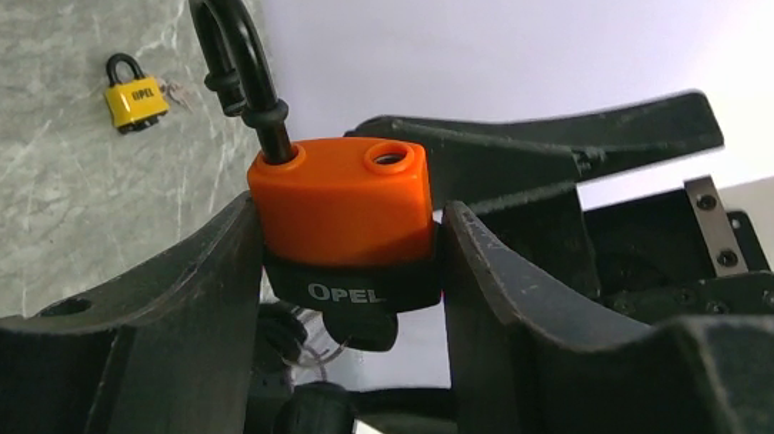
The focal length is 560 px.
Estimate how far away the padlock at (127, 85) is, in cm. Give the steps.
Physical span ≈ 7.1 cm
Endpoints: (113, 54), (146, 127)
Span in pixels = √((146 - 113)² + (127 - 54)²) = 80 px
Depth = focal length × physical span / span in pixels = 560 × 7.1 / 80 = 49.7 cm
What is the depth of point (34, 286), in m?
0.413
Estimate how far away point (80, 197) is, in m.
0.458
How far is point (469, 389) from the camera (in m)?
0.094
